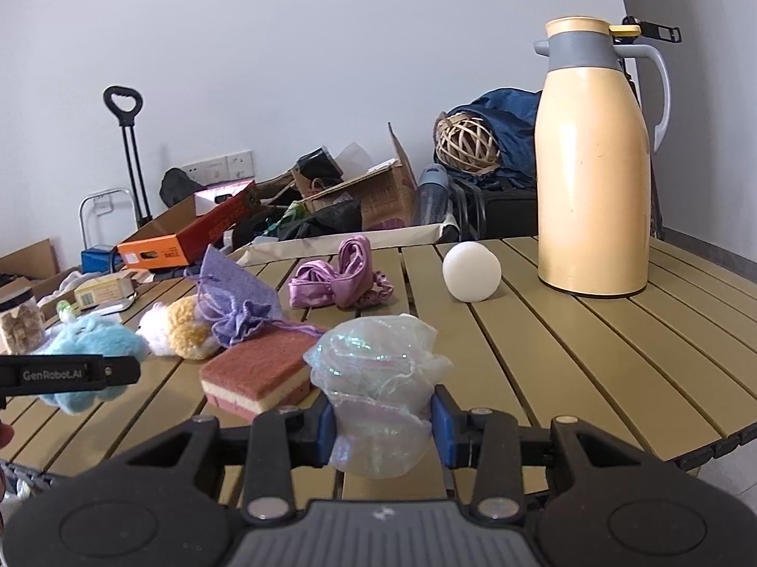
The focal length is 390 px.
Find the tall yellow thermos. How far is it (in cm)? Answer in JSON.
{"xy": [592, 175], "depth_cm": 34.5}
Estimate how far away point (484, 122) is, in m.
0.984
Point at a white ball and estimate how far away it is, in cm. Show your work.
Location: (471, 272)
Edge pixels: (462, 242), (481, 300)
Apparent size = sqrt((481 - 462)^2 + (300 - 242)^2) = 61 px
Physical size ≈ 6.6 cm
Depth = focal length * physical size / apparent size = 390 * 6.6 / 61 = 42.2 cm
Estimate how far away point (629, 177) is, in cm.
33.5
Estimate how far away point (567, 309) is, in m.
0.368
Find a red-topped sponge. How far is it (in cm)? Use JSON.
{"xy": [258, 374], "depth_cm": 25.3}
